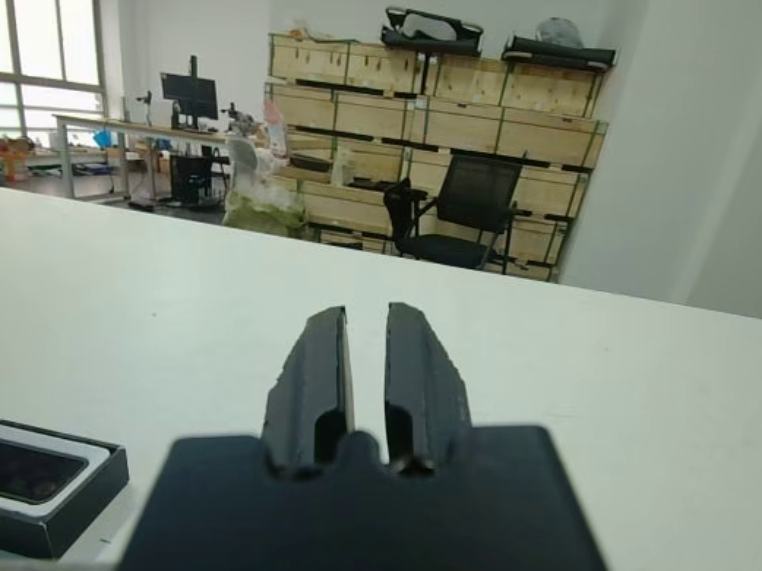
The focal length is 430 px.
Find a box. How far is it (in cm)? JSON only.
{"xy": [41, 529], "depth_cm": 16.1}
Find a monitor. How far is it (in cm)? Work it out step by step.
Location: (190, 91)
Edges: (163, 92), (215, 99)
Size in the image = √((215 − 163)² + (99 − 92)²) = 52 px
True size ≈ 42.4 cm
Depth = focal length × true size / size in the image = 430 × 42.4 / 52 = 350.6 cm
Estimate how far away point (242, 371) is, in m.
0.32
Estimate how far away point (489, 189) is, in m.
2.46
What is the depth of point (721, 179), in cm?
225.9
